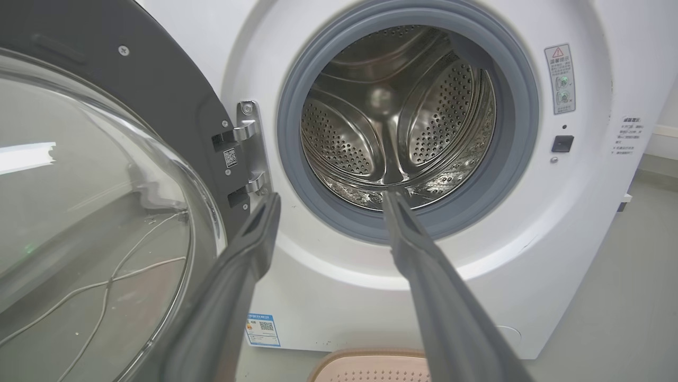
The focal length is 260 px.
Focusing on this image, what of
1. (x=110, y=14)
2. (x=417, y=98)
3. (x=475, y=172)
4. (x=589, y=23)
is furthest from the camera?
(x=417, y=98)

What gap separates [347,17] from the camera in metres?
0.294

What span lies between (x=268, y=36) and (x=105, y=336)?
357mm

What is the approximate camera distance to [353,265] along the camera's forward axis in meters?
0.462

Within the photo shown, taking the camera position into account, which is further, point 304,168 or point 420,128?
point 420,128

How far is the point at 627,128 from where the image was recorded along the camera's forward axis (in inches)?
11.73

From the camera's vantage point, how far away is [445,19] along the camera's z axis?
0.931 feet

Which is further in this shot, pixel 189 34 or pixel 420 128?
pixel 420 128

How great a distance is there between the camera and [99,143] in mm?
199

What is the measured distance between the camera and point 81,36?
179mm

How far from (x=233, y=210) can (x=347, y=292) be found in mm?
257

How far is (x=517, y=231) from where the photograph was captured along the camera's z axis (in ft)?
1.304

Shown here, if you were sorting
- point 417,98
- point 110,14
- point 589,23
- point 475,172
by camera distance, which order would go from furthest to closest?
point 417,98, point 475,172, point 589,23, point 110,14

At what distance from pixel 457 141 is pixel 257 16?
612mm

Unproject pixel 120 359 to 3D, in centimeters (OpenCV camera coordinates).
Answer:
(-21.5, 17.4, 24.9)

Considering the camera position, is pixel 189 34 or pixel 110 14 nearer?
pixel 110 14

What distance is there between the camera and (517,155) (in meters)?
0.347

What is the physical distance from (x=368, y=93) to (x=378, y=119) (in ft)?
0.254

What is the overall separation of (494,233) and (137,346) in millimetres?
485

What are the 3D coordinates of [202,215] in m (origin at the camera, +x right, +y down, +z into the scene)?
(-0.116, 0.027, 0.225)

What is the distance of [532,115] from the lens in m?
0.322

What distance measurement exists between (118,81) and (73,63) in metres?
0.030

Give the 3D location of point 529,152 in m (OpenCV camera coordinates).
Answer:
(0.257, -0.043, 0.343)
